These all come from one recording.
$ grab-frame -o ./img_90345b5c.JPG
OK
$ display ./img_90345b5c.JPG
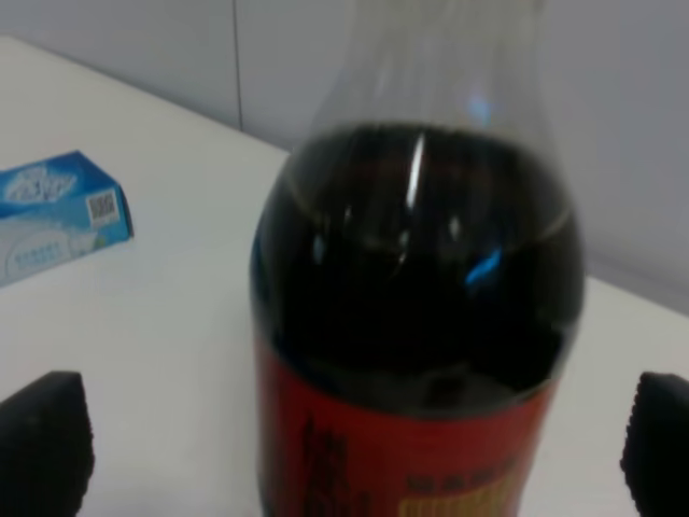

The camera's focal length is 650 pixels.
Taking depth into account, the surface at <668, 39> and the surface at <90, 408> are 351 mm apart.
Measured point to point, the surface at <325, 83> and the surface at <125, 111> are 198 mm apart.
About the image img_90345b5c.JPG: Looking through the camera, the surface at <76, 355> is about 339 mm away.
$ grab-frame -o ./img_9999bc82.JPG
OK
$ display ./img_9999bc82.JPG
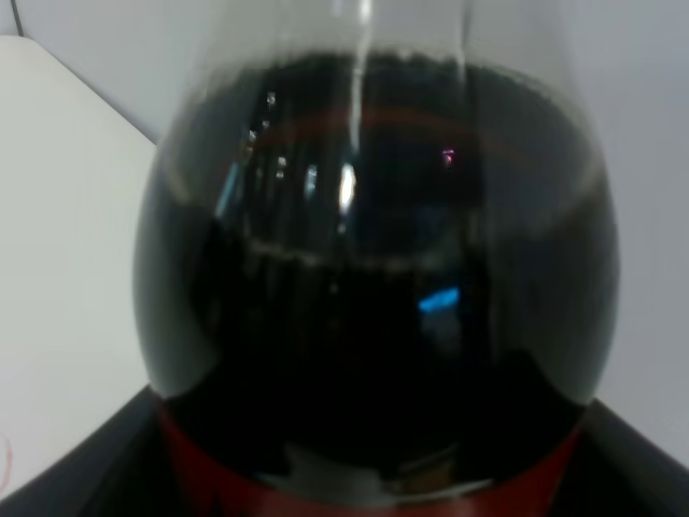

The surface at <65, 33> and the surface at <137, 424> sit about 402 mm from each other.
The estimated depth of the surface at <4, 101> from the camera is 414 mm.
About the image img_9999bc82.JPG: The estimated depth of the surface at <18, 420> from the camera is 251 mm.
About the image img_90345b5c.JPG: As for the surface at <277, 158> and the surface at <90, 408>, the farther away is the surface at <277, 158>.
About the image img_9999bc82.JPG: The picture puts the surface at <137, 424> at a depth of 101 mm.
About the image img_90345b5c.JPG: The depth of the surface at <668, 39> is 356 mm.
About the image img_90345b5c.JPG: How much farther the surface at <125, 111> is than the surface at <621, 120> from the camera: 195 mm.
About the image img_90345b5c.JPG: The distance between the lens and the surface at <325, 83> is 505 mm.
